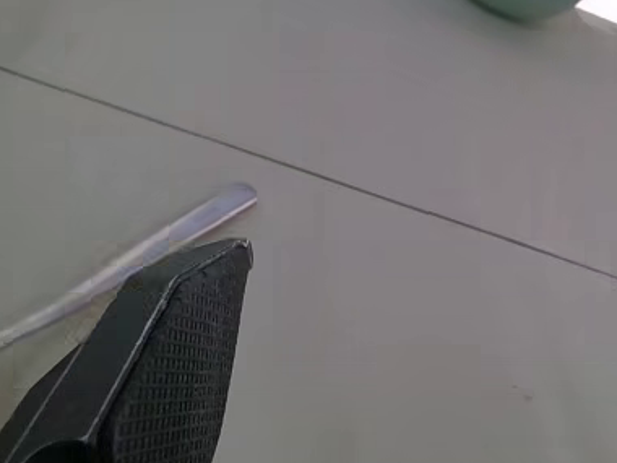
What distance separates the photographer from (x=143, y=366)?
0.068m

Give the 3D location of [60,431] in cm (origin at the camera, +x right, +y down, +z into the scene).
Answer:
(-2.2, 1.8, 6.1)

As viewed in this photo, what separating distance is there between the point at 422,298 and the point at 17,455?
22.1cm

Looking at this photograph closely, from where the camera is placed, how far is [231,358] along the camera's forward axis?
9.6 centimetres

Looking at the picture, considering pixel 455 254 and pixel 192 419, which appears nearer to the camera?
pixel 192 419

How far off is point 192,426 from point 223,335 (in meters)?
0.017

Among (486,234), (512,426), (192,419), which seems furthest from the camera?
(486,234)

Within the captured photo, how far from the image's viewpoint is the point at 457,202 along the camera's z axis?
0.329 metres

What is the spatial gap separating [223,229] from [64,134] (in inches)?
3.23

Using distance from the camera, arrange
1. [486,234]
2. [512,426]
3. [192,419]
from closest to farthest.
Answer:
[192,419]
[512,426]
[486,234]

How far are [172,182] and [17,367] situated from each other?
105 millimetres

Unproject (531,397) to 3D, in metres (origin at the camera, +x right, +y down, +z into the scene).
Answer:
(0.086, 0.064, 0.242)

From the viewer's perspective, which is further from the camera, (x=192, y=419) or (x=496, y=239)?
(x=496, y=239)

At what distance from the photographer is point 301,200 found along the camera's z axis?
0.291 meters

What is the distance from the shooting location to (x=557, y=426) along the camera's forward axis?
0.761 ft

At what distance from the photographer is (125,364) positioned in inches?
2.63

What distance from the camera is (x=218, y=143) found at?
0.304m

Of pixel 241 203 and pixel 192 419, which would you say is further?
pixel 241 203

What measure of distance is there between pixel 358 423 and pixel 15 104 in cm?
19.7

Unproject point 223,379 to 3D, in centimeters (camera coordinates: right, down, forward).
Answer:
(-1.2, 2.1, 9.2)

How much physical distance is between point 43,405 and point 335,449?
0.149 m

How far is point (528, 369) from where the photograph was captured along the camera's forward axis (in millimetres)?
252

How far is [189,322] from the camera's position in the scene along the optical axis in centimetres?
8.0
